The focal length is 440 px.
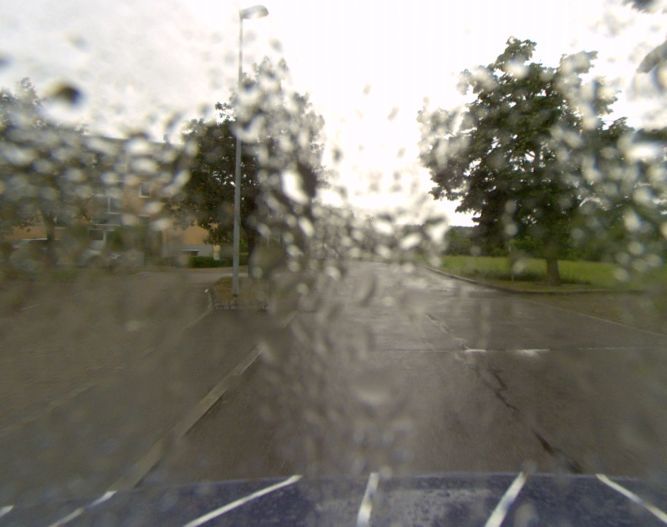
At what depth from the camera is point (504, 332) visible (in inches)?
318

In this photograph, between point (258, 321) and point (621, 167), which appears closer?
point (258, 321)

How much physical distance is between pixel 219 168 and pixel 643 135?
1479 centimetres

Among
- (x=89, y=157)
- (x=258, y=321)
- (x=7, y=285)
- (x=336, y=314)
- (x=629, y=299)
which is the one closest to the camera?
(x=258, y=321)

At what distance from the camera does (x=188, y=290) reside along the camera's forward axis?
16.3 meters

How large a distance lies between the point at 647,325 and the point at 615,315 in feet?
4.29

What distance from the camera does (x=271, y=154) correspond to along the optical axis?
600 inches

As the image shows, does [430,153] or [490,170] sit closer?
[490,170]

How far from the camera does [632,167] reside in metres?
13.5

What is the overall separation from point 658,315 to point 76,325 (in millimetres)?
12835

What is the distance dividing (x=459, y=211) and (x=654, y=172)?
24.7 ft

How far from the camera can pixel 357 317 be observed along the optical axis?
34.7 ft

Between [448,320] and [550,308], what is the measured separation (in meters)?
3.59

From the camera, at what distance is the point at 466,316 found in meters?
10.1

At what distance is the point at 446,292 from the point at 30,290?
13558 mm

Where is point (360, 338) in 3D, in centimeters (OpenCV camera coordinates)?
(57, 140, 830)

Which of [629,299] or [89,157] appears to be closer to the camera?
[629,299]

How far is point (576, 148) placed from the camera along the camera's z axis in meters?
15.4

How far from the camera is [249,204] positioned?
14.9m

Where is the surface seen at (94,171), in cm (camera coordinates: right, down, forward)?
(-957, -377, 1895)

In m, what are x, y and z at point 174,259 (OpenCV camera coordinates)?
(-11.47, -0.31, 33.95)

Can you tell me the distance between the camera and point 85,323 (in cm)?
1001

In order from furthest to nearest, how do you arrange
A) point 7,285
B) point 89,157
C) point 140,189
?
point 140,189, point 89,157, point 7,285
